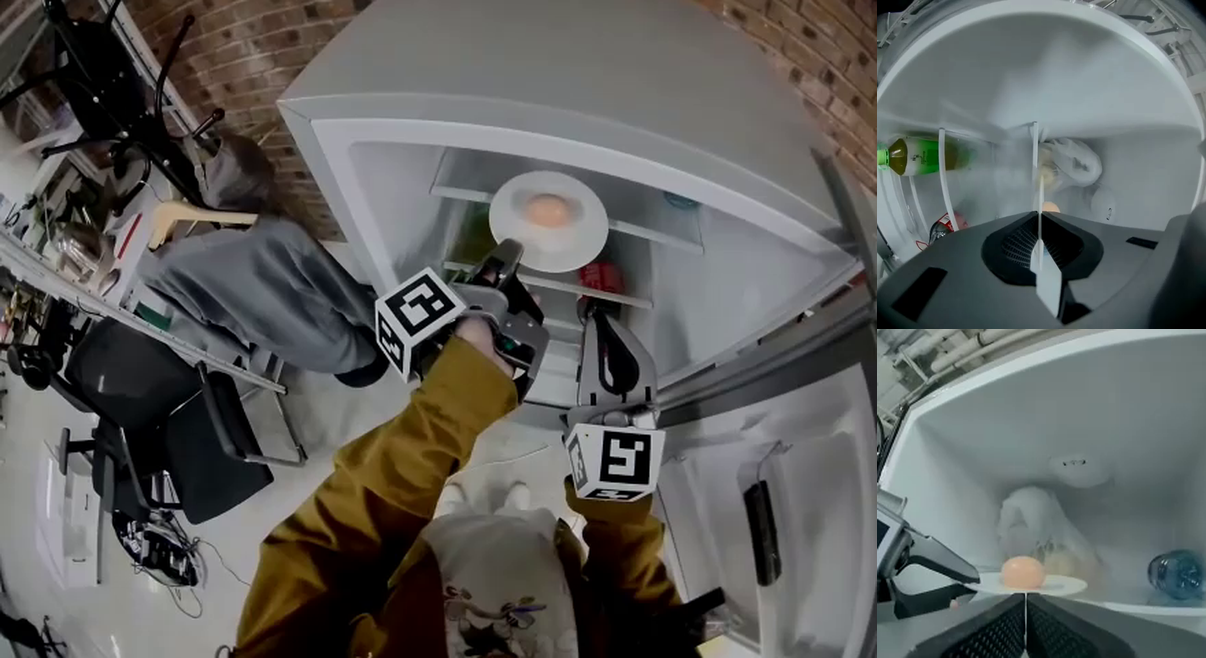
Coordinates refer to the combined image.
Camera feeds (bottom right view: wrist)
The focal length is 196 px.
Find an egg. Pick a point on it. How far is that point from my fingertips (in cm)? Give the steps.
Where the fingertips would meet: pixel (1014, 592), depth ≈ 10.7 cm
Egg: pixel (1024, 571), depth ≈ 22.6 cm
Ahead = object depth - fingertip depth = 22.6 - 10.7 = 11.9 cm
Right of the fingertips ≈ 0.5 cm
Down from the fingertips ≈ 3.2 cm
Distance = √(ahead² + right² + down²) = √(11.9² + 0.5² + 3.2²) = 12.3 cm
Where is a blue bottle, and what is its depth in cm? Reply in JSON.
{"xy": [1177, 574], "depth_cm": 23.1}
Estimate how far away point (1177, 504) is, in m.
0.38
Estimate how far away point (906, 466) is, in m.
0.27
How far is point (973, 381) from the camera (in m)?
0.22
